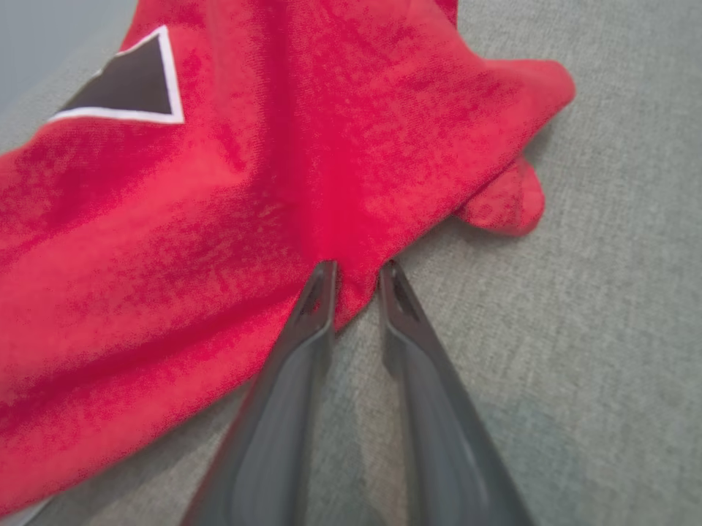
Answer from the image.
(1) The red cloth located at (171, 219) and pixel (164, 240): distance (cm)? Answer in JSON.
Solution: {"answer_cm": 0.5}
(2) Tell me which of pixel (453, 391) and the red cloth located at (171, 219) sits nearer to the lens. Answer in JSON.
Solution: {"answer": "pixel (453, 391)"}
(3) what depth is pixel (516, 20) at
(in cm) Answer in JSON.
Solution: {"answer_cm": 16.1}
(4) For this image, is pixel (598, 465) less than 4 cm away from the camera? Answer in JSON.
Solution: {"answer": false}
